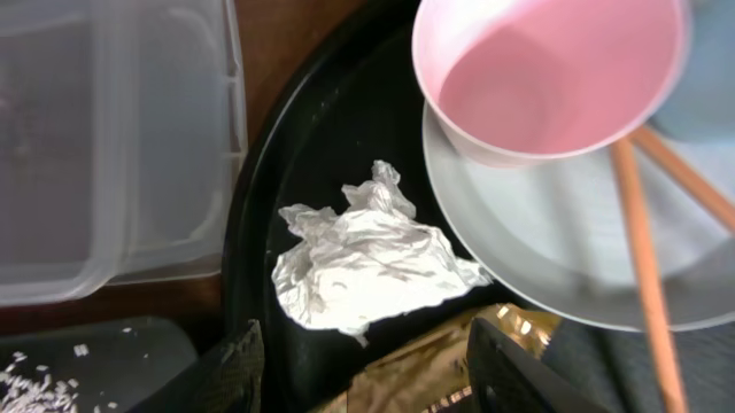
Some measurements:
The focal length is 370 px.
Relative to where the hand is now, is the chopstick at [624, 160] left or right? right
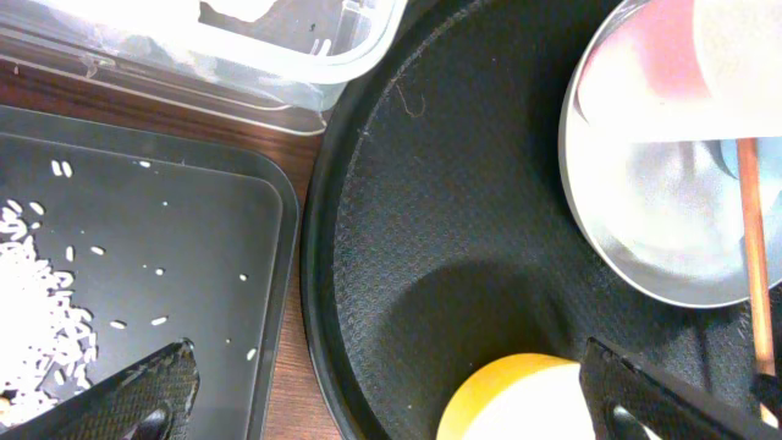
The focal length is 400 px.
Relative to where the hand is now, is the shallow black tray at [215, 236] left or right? left
